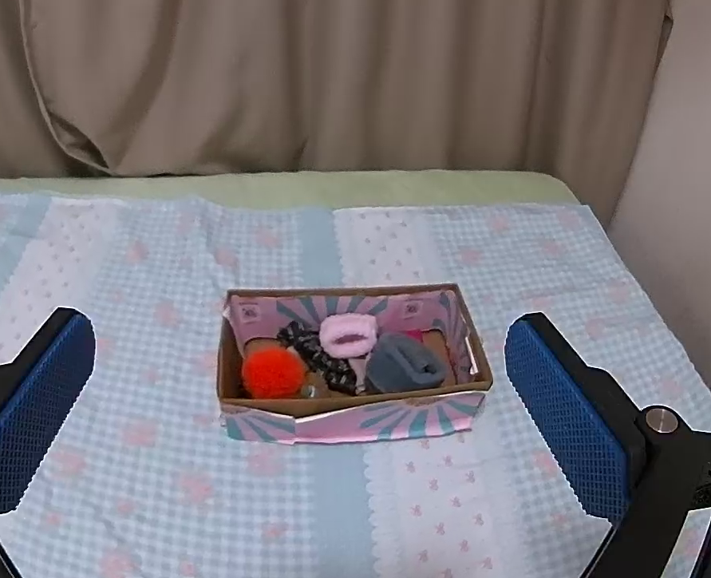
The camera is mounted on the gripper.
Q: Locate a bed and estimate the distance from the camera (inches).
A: (x=223, y=525), 20.7 inches
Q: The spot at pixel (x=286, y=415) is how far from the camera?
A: Depth: 21.9 inches.
